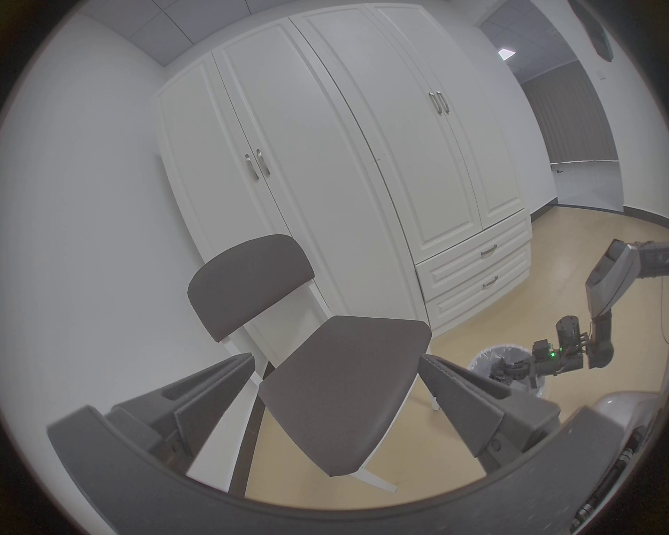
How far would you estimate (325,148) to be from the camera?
58.1 centimetres

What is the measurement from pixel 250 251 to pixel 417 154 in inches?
27.66

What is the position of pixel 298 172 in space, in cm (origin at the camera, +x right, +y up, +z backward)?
(-12.7, 34.5, -60.0)

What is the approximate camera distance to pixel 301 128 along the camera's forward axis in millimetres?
554

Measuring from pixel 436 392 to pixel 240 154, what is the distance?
803 mm

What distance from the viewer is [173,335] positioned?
569mm

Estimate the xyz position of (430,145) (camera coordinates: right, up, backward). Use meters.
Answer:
(0.389, 0.493, -0.587)

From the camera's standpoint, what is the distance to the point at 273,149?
0.570 metres

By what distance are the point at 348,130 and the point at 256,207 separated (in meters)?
0.446

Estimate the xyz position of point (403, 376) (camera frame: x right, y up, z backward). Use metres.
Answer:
(0.136, -0.211, -0.307)

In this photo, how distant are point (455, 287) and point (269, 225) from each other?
2.826 feet

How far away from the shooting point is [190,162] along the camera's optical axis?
1.811ft

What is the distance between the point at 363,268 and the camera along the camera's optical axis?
2.330 feet

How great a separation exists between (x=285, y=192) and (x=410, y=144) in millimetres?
517

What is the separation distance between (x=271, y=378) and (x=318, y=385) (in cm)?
17.4

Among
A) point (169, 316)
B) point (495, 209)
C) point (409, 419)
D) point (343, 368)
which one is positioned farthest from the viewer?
point (495, 209)

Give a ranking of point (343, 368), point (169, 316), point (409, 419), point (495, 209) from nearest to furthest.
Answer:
point (343, 368), point (409, 419), point (169, 316), point (495, 209)

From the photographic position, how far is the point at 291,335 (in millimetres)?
772

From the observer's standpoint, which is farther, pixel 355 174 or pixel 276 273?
pixel 355 174

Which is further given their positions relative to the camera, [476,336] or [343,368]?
[476,336]

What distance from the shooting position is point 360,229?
2.193ft

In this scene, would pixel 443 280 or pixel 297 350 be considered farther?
pixel 443 280

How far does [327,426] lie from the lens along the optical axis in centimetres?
26.4
